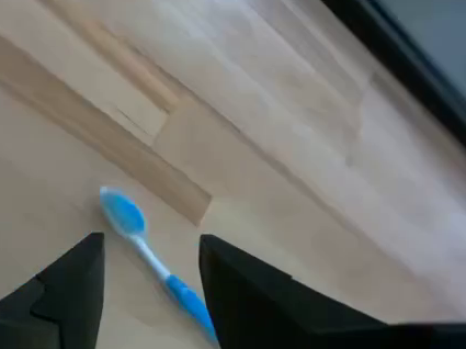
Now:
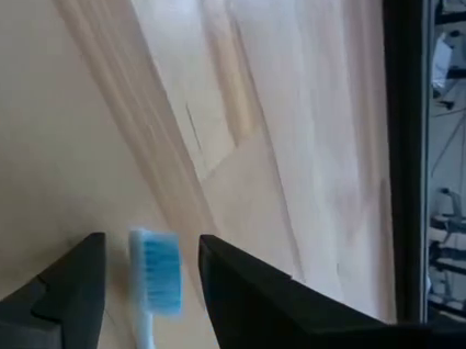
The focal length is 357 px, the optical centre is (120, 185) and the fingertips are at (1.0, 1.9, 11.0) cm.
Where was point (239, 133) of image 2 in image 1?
[168, 105]
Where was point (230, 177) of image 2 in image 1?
[175, 133]
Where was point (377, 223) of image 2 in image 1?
[389, 109]
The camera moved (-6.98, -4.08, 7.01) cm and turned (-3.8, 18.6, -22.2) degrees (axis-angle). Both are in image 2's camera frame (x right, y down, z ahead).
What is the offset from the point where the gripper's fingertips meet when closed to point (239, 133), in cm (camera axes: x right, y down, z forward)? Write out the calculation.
Same point in image 1: (168, 105)
Lens distortion: small
Corrected for the turn = (168, 105) rotated by (3.8, -18.6, 22.2) degrees = (86, 83)
Shift in x = 86 - 239 = -153 px
Pixels from centre = 86 - 120 = -34 px
Depth = (focal length × move right - pixels from centre × move ahead) / shift = (357 × (-6.98) - (-34) × 7.01) / (-153) = (-2491.86 - (-238.34)) / (-153) = -2253.52 / (-153) = 14.7 cm
Right of the camera = (x - centre x) × depth / focal length = (239 - 120) × 14.7 / 357 = 4.9 cm
Down from the camera = (y - centre y) × depth / focal length = (133 - 185) × 14.7 / 357 = -2.1 cm
Offset = (right, down, depth) - fingertips = (4.9, -2.1, 14.7) - (1.0, 1.9, 11.0) = (3.9, -4.0, 3.7) cm
Between the fingers? no
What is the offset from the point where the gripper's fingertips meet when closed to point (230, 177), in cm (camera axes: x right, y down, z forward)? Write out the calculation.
Same point in image 1: (175, 133)
Lens distortion: small
Corrected for the turn = (175, 133) rotated by (3.8, -18.6, 22.2) degrees = (81, 112)
Shift in x = 81 - 230 = -149 px
Pixels from centre = 81 - 120 = -39 px
Depth = (focal length × move right - pixels from centre × move ahead) / shift = (357 × (-6.98) - (-39) × 7.01) / (-149) = (-2491.86 - (-273.39)) / (-149) = -2218.47 / (-149) = 14.9 cm
Right of the camera = (x - centre x) × depth / focal length = (230 - 120) × 14.9 / 357 = 4.6 cm
Down from the camera = (y - centre y) × depth / focal length = (177 - 185) × 14.9 / 357 = -0.3 cm
Offset = (right, down, depth) - fingertips = (4.6, -0.3, 14.9) - (1.0, 1.9, 11.0) = (3.6, -2.2, 3.9) cm
Between the fingers? no
